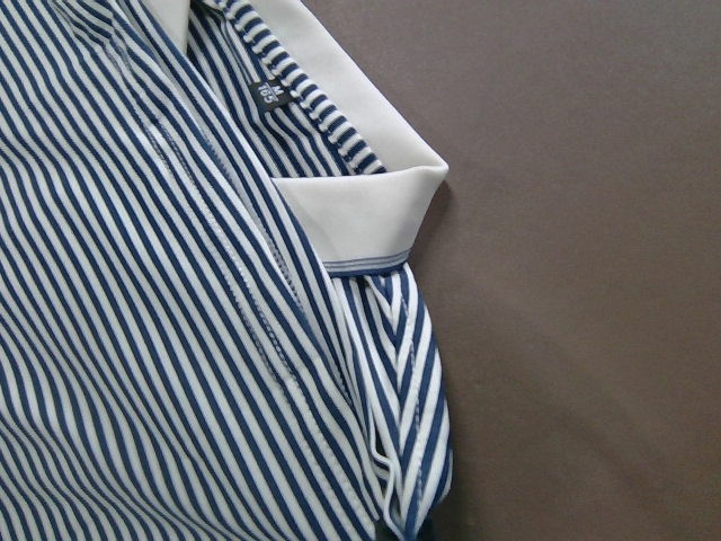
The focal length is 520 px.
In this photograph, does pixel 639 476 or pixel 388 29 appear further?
pixel 388 29

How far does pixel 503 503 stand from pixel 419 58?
0.181 meters

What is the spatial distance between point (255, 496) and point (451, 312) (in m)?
0.100

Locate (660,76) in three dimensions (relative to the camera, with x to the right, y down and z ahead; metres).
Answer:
(0.120, -0.078, 0.209)

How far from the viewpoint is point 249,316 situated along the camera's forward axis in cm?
20.0

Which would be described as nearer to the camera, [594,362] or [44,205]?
[594,362]

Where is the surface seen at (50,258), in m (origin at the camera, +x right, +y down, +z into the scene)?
(-0.134, -0.004, 0.224)

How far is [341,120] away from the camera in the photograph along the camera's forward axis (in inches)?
8.56

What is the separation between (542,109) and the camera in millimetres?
213

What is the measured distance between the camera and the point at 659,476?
0.186 meters

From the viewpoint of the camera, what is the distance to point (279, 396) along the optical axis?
7.63 inches

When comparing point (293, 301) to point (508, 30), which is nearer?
point (293, 301)

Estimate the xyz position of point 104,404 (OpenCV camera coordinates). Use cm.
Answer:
(-10.5, 5.5, 21.2)

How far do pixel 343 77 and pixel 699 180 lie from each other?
0.486ft

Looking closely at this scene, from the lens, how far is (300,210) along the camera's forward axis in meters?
0.205

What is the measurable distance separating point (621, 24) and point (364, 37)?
4.21 inches

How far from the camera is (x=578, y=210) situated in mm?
205

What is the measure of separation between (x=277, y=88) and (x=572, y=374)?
167mm

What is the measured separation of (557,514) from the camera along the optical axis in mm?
188

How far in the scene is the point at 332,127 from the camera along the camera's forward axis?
21.7cm

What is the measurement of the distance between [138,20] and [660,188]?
9.20 inches
